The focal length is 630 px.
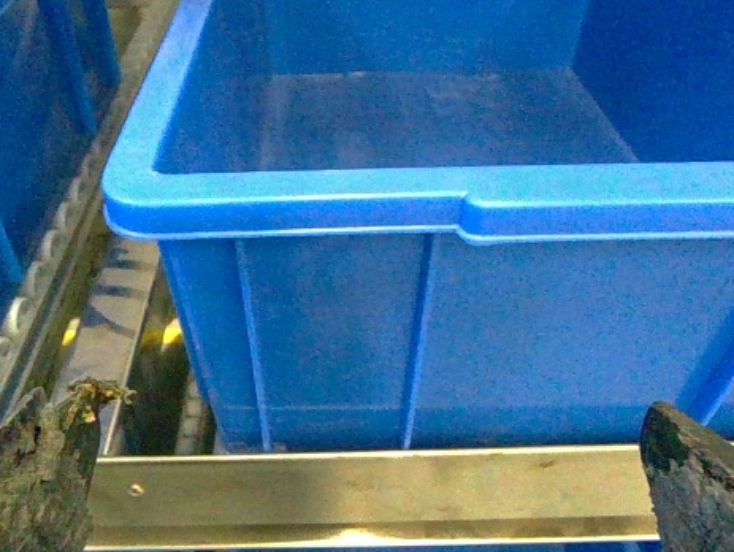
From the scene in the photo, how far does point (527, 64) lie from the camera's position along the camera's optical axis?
66.9 centimetres

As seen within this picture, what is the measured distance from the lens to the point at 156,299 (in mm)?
391

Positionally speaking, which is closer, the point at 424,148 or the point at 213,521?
the point at 213,521

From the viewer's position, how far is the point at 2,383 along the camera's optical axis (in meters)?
0.322

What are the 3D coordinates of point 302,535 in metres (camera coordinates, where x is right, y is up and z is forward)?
(-0.032, -0.128, 0.310)

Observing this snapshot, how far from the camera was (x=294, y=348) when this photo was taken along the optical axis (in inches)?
10.14

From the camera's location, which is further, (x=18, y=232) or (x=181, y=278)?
(x=18, y=232)

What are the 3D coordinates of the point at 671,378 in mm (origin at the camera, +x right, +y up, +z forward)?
(130, -44, 279)

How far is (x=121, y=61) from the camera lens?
57.8 cm

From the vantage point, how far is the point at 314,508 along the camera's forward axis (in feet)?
0.989

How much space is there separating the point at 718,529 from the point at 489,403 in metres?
0.208

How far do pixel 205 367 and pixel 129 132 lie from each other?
0.102 meters

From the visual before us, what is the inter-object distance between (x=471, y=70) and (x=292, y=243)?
519mm

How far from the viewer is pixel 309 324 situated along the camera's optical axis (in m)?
0.247

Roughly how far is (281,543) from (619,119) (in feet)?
1.456

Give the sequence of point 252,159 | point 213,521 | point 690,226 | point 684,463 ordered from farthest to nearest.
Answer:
point 252,159 → point 213,521 → point 690,226 → point 684,463

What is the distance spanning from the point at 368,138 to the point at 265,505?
0.358 meters

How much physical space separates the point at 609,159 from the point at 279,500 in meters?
0.398

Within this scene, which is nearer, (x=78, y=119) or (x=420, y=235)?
(x=420, y=235)

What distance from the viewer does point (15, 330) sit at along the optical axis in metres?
0.352

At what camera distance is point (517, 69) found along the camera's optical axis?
67.3cm

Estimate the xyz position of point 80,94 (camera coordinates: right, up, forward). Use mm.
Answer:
(-240, 152, 510)

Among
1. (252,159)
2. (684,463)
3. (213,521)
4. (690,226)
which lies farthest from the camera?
(252,159)
